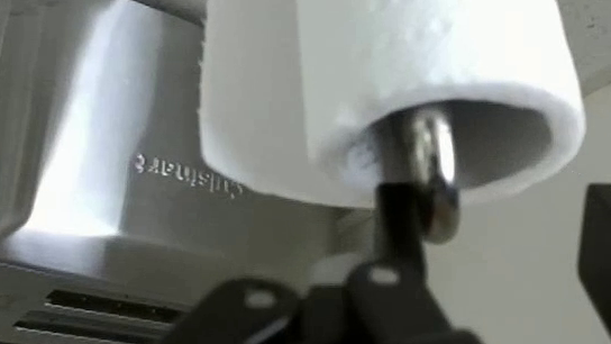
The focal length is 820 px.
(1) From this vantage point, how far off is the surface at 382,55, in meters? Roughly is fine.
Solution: Roughly 0.16 meters
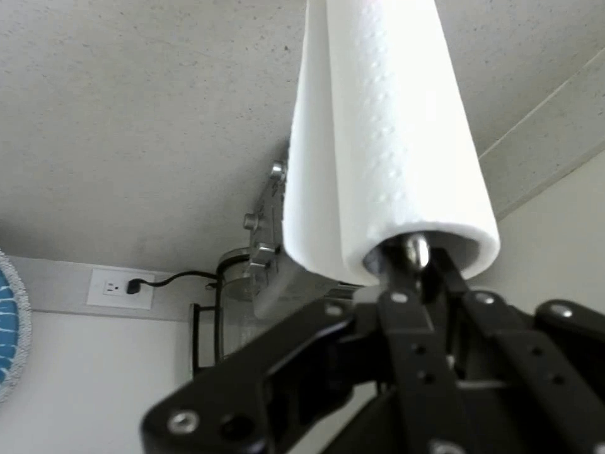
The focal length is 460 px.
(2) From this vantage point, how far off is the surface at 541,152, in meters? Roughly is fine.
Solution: Roughly 0.59 meters
